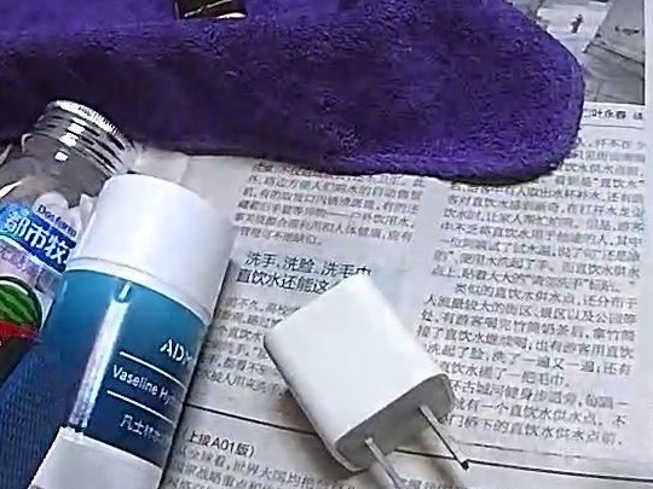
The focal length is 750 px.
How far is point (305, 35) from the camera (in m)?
0.18
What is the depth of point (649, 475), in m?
0.14
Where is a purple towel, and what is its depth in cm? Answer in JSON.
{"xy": [149, 46], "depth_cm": 19.3}
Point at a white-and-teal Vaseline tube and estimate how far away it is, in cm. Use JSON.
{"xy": [136, 347], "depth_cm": 14.4}
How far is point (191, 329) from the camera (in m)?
0.16
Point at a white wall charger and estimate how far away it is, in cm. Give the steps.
Position in the image: (358, 373)
Edge pixels: (319, 437), (427, 355)
Apparent span = sqrt((427 - 319)^2 + (437 - 355)^2) = 136 px
Actual span: about 2.6 cm
Distance from the camera = focal length * actual span / apparent span = 750 * 2.6 / 136 = 14.3 cm
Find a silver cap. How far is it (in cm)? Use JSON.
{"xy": [80, 131], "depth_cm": 19.0}
